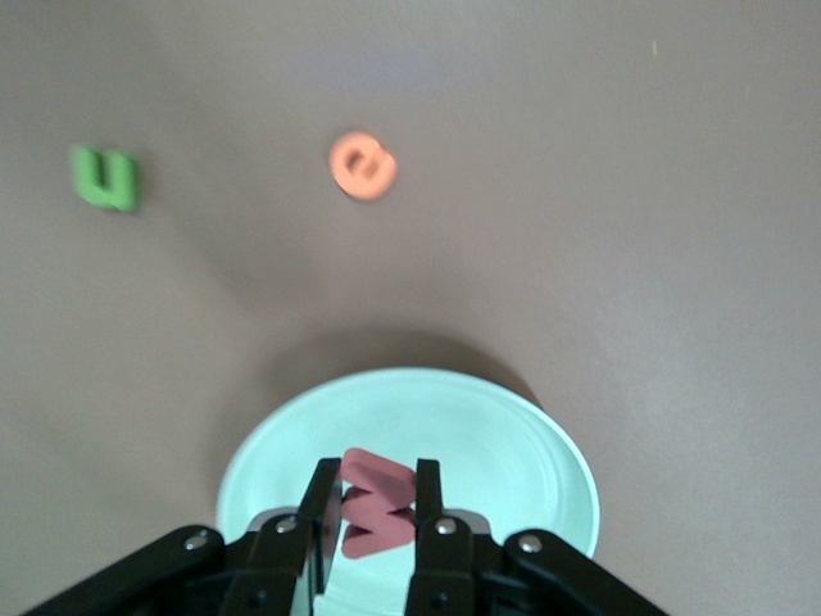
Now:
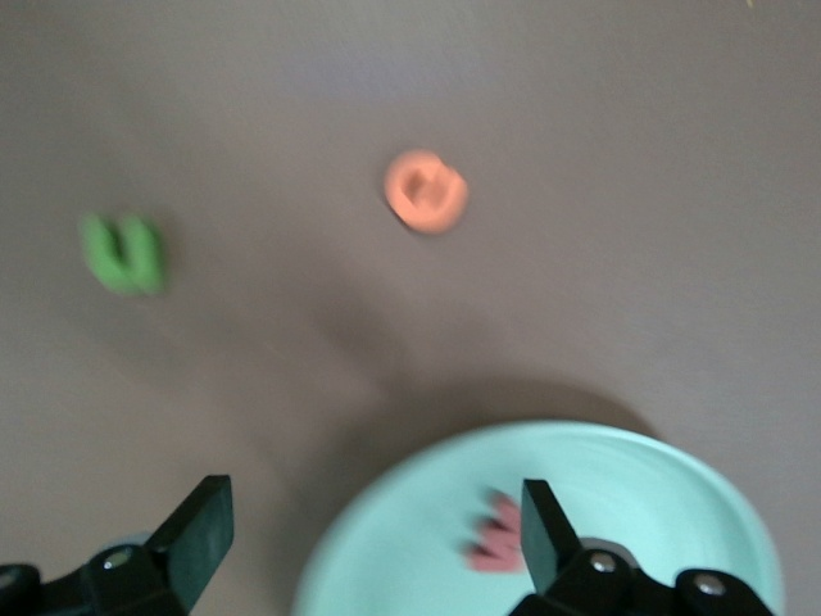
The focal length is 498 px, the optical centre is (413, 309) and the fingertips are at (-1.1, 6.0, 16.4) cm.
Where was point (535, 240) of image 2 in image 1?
[448, 219]
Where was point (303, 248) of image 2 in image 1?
[253, 197]
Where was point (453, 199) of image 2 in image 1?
[383, 174]
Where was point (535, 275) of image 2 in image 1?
[443, 247]
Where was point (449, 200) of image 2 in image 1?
[380, 175]
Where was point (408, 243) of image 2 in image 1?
[340, 204]
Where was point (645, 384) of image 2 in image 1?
[524, 348]
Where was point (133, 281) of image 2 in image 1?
[108, 198]
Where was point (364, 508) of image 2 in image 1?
[267, 432]
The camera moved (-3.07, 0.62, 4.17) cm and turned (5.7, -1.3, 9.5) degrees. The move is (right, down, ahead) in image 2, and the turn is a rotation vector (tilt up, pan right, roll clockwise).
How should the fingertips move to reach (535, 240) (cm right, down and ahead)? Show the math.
Match in image 1: (448, 219)
Lens distortion: small
Without the rotation = (448, 219) rotated by (-5.7, 1.3, -9.5) degrees = (448, 264)
Parallax in x = 448 - 535 = -87 px
Pixels from centre = 448 - 413 = 35 px
Depth = (focal length * move right - pixels from centre * move ahead) / parallax = (498 * (-3.07) - 35 * 4.17) / (-87) = (-1528.86 - 145.95) / (-87) = -1674.81 / (-87) = 19.3 cm
Right of the camera = (x - centre x) * depth / focal length = (535 - 413) * 19.3 / 498 = 4.7 cm
Down from the camera = (y - centre y) * depth / focal length = (240 - 309) * 19.3 / 498 = -2.7 cm
From the fingertips = (right, down, depth) - fingertips = (4.7, -2.7, 19.3) - (-1.1, 6.0, 16.4) = (5.8, -8.7, 2.9) cm
Between the fingers? no
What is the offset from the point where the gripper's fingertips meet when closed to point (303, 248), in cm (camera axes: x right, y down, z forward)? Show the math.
Match in image 1: (253, 197)
Lens distortion: small
Without the rotation = (253, 197) rotated by (-5.7, 1.3, -9.5) degrees = (256, 275)
Parallax in x = 256 - 303 = -47 px
Pixels from centre = 256 - 413 = -157 px
Depth = (focal length * move right - pixels from centre * move ahead) / parallax = (498 * (-3.07) - (-157) * 4.17) / (-47) = (-1528.86 - (-654.69)) / (-47) = -874.17 / (-47) = 18.6 cm
Right of the camera = (x - centre x) * depth / focal length = (303 - 413) * 18.6 / 498 = -4.1 cm
Down from the camera = (y - centre y) * depth / focal length = (248 - 309) * 18.6 / 498 = -2.3 cm
From the fingertips = (right, down, depth) - fingertips = (-4.1, -2.3, 18.6) - (-1.1, 6.0, 16.4) = (-3.0, -8.3, 2.2) cm
Between the fingers? no
